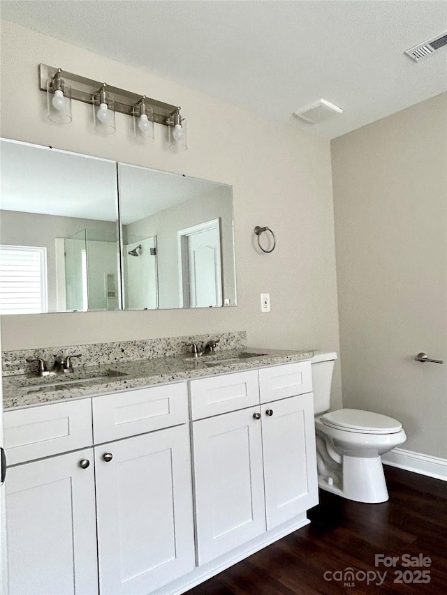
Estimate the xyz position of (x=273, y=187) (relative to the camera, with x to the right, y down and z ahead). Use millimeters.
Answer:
(334, -734, 2881)

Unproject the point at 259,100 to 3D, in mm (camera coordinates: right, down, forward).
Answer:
(220, -1209, 2633)

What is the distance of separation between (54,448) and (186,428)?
51 cm

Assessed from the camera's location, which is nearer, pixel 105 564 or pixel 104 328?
pixel 105 564

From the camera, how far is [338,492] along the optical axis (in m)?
2.49

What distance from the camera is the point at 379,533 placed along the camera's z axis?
2.07 m

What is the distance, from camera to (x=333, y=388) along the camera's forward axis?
126 inches

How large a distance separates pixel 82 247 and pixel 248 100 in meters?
1.40

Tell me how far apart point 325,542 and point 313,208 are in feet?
7.01

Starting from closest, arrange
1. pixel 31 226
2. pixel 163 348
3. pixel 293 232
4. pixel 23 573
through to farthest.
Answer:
1. pixel 23 573
2. pixel 31 226
3. pixel 163 348
4. pixel 293 232

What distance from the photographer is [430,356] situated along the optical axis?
272cm

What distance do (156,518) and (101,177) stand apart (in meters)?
1.55

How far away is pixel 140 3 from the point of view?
1.79 metres

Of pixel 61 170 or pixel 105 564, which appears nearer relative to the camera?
pixel 105 564

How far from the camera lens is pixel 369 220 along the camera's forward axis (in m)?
3.06

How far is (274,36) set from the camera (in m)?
2.03

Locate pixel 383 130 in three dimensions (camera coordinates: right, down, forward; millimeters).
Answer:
(1100, -1151, 2967)

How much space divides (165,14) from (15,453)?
1.83 metres

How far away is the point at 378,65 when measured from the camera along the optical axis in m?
2.32

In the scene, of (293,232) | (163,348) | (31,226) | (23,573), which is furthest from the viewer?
(293,232)

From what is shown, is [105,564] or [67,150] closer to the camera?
[105,564]

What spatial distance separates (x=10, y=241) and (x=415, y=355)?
2.45 m

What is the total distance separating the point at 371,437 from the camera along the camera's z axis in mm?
2301
